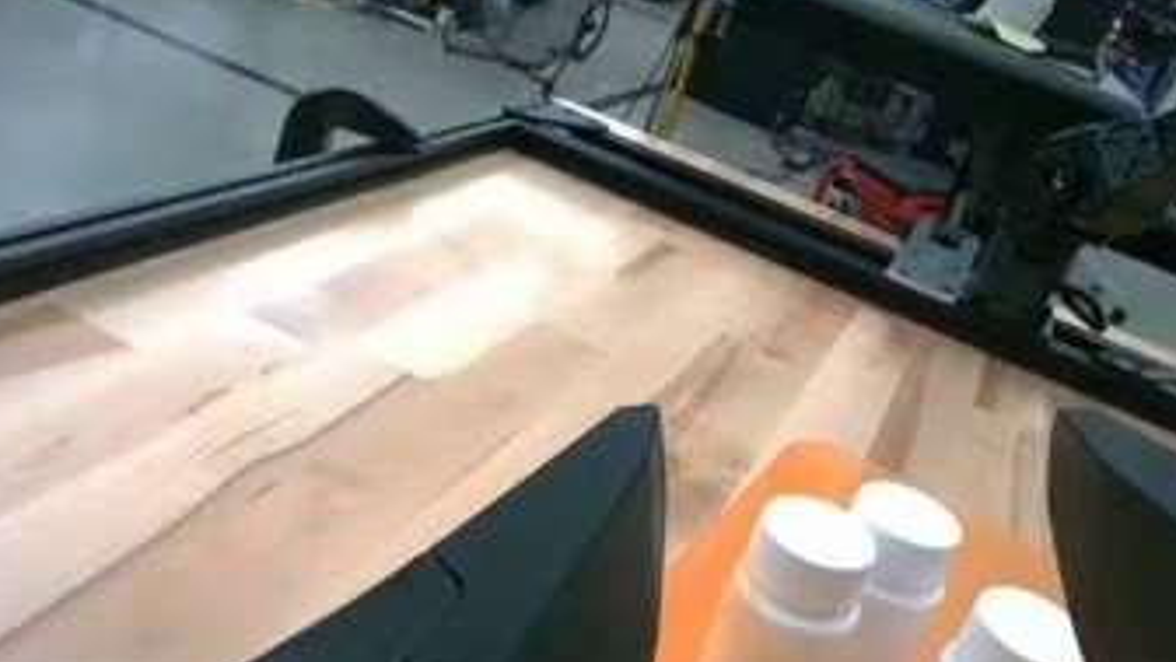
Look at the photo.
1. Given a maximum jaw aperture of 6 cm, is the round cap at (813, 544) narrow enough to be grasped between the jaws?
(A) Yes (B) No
(A)
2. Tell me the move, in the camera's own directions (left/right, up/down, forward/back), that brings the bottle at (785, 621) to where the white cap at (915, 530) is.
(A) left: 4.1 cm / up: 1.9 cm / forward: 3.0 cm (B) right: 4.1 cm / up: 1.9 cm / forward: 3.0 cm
(B)
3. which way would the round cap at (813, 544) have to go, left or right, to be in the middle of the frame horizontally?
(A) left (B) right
(A)
